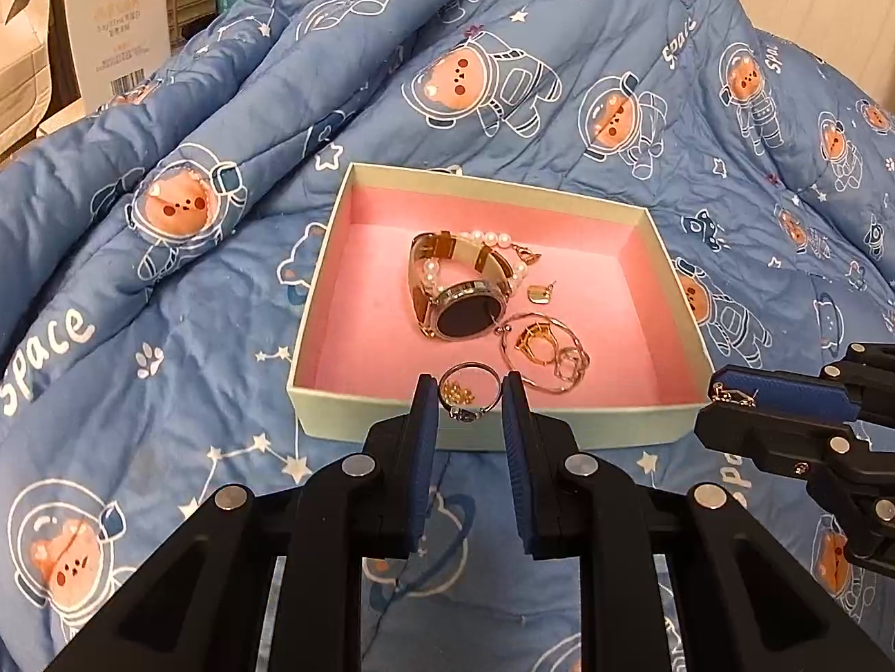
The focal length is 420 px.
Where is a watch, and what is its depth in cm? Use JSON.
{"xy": [463, 311], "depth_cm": 21.2}
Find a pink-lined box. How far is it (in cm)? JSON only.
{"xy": [360, 358], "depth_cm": 20.9}
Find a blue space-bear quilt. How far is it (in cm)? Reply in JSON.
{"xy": [114, 292], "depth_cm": 15.5}
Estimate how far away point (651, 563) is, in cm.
5.1
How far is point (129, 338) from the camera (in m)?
0.16
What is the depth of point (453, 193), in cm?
25.9
